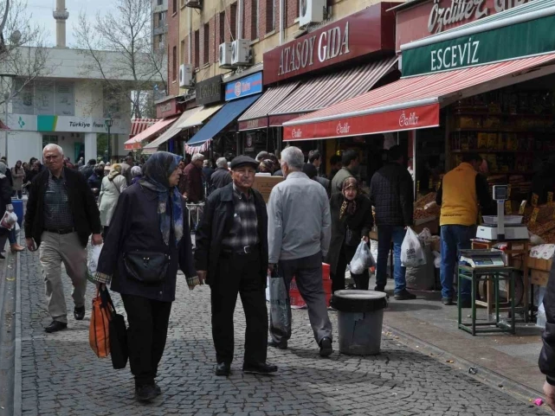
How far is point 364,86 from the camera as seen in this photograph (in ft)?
48.7

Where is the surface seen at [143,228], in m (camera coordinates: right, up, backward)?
(-0.95, -0.15, -6.04)

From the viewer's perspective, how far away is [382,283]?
1077 centimetres

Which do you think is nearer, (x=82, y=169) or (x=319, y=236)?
(x=319, y=236)

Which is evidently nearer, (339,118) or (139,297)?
(139,297)

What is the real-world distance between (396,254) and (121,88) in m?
50.3

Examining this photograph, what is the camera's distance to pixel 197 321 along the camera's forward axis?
9.30m

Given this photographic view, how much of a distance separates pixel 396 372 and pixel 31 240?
3.96 meters

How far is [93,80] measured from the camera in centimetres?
6412

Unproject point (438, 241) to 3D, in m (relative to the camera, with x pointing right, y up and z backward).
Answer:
(2.15, -0.45, -11.36)

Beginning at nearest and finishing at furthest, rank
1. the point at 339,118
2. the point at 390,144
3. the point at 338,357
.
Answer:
1. the point at 338,357
2. the point at 339,118
3. the point at 390,144

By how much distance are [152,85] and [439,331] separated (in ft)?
166

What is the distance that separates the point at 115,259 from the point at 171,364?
1.51 m

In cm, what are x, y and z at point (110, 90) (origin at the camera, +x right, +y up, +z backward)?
(-1240, 874, -6335)

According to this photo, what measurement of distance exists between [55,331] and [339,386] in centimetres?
347

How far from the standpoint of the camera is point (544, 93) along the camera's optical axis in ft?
40.8

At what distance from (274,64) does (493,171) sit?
10.3 m

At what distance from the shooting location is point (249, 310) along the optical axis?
6706 millimetres

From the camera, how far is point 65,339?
8.31m

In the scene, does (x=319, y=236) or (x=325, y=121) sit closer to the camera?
(x=319, y=236)

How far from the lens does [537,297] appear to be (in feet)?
29.7

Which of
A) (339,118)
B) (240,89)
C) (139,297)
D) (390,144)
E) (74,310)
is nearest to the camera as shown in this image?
(139,297)

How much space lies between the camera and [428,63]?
1005 centimetres
